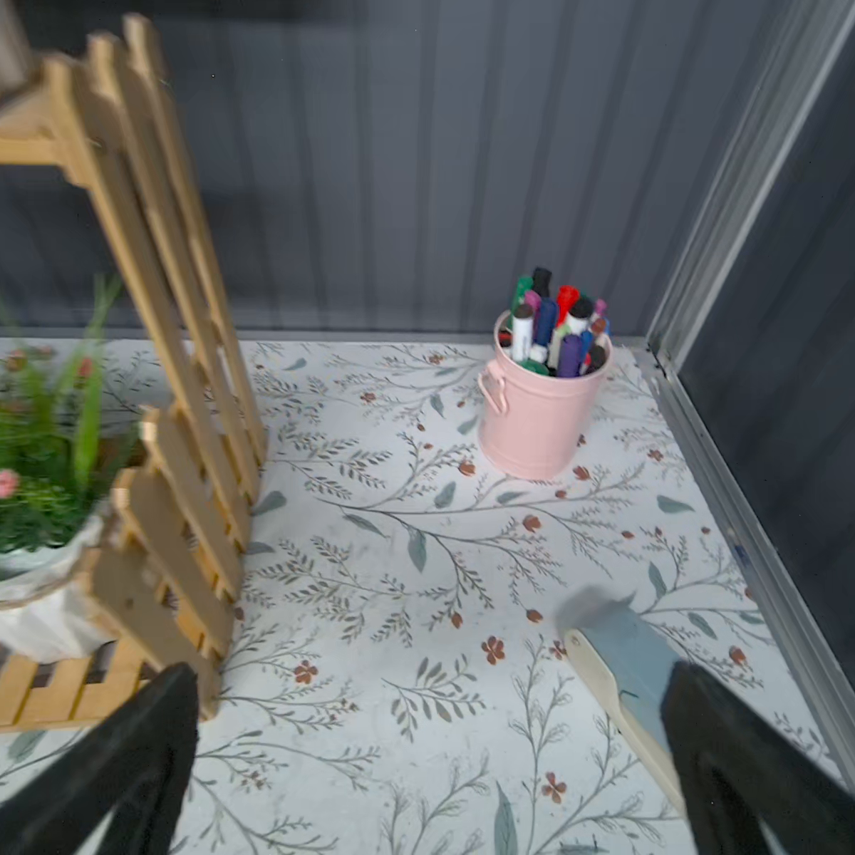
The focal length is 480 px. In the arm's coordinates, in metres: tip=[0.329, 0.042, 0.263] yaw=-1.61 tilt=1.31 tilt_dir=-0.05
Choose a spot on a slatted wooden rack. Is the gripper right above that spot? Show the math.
Slatted wooden rack: pixel (92, 122)
Where the gripper would land: below the picture
Error right in the picture ≈ -0.145 m
Error up in the picture ≈ 0.174 m
Picture right, in the arm's axes = (cos(yaw), sin(yaw)) = (cos(-1.61), sin(-1.61)) = (-0.039, -0.999)
Picture up, in the arm's axes = (-sin(yaw), cos(yaw)) = (0.999, -0.039)
Move = error right × picture right + error up × picture up = -0.145 × (-0.039, -0.999) + 0.174 × (0.999, -0.039) = (0.179, 0.138) m
Target = tip + move = (0.329, 0.042) + (0.179, 0.138) = (0.508, 0.180) m
Length of the move = √(0.179² + 0.138²) = 0.226 m
Lined up (within 0.02 m)? 0.226 ≥ 0.02, so no
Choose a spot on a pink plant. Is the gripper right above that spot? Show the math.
Pink plant: pixel (2, 482)
Where the gripper would land: below the picture
Error right in the picture ≈ -0.240 m
Error up in the picture ≈ 0.138 m
Picture right, in the arm's axes = (cos(yaw), sin(yaw)) = (cos(-1.61), sin(-1.61)) = (-0.039, -0.999)
Picture up, in the arm's axes = (-sin(yaw), cos(yaw)) = (0.999, -0.039)
Move = error right × picture right + error up × picture up = -0.240 × (-0.039, -0.999) + 0.138 × (0.999, -0.039) = (0.147, 0.234) m
Target = tip + move = (0.329, 0.042) + (0.147, 0.234) = (0.476, 0.276) m
Length of the move = √(0.147² + 0.234²) = 0.276 m
Lined up (within 0.02 m)? 0.276 ≥ 0.02, so no
